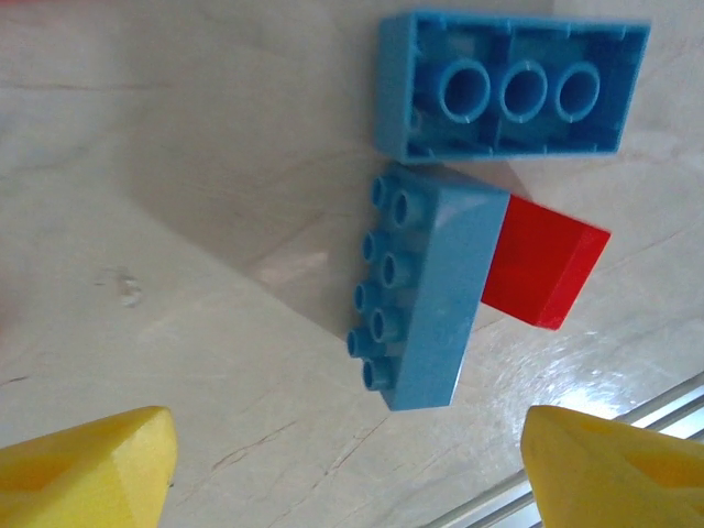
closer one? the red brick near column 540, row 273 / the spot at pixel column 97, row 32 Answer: Comparing the red brick near column 540, row 273 and the spot at pixel column 97, row 32, the smaller distance from the camera belongs to the spot at pixel column 97, row 32.
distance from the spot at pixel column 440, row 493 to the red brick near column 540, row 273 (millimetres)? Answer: The 3D distance between the spot at pixel column 440, row 493 and the red brick near column 540, row 273 comes to 126 millimetres.
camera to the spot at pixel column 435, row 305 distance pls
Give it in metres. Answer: Seen from the camera, the spot at pixel column 435, row 305 lies at a depth of 0.108 metres.
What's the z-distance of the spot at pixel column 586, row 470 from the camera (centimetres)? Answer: The spot at pixel column 586, row 470 appears at a camera distance of 7.0 centimetres.
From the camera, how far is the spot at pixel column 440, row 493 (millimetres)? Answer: Relative to the camera, the spot at pixel column 440, row 493 sits at a depth of 194 millimetres.
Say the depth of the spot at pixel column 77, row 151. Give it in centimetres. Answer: The camera sees the spot at pixel column 77, row 151 at a depth of 10.0 centimetres.
